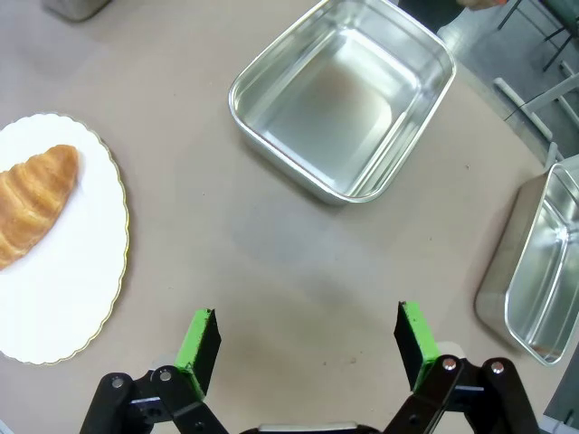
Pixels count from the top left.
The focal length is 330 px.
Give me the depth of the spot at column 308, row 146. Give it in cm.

26.8 centimetres

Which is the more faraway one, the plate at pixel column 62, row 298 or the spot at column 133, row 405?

The plate at pixel column 62, row 298

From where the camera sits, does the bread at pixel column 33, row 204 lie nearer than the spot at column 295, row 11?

Yes

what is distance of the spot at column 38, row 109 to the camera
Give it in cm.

23.9 centimetres

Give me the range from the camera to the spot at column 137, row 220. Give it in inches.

9.5 inches

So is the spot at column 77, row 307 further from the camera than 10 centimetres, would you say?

Yes

